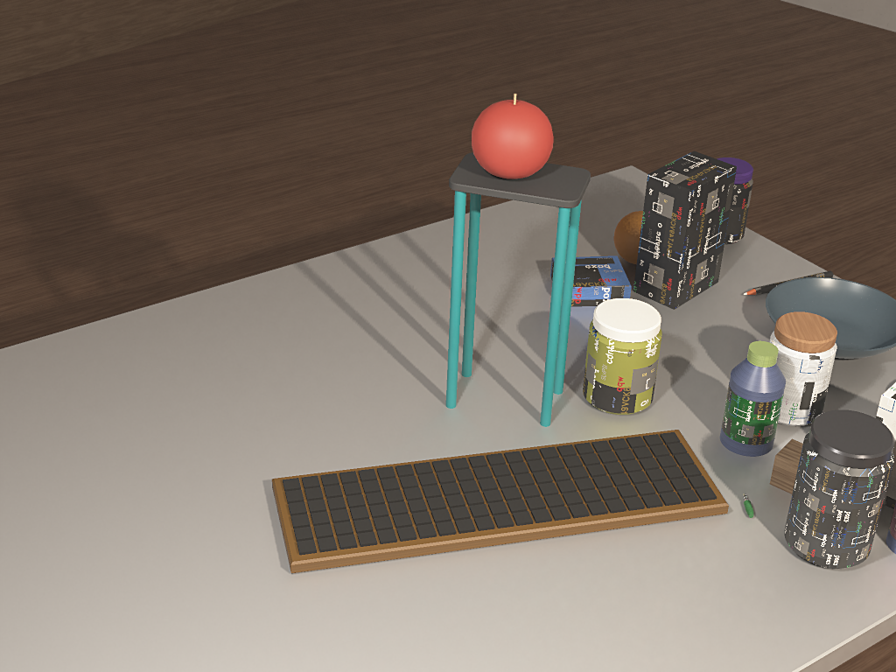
### Out of the bowl near column 845, row 308 and the jar near column 804, row 364, which is closer in?
the jar

### Verify: the box near column 598, row 280 has smaller depth from the camera than the point at column 892, row 645.
yes

### How far do you reckon the bowl near column 845, row 308 is from the jar near column 804, row 364, in metres?
0.28 meters

### What's the depth of the point at column 312, row 502 in this frame, in metres?
1.31 meters

### Which is the closer of the two, the point at column 859, row 339 or the point at column 855, row 521?
the point at column 855, row 521

### Let me know the depth of the point at column 863, row 544. I need it in metres.
1.27 meters

### What's the z-distance of the point at column 535, row 558 from the camera, in metres?
1.28 meters

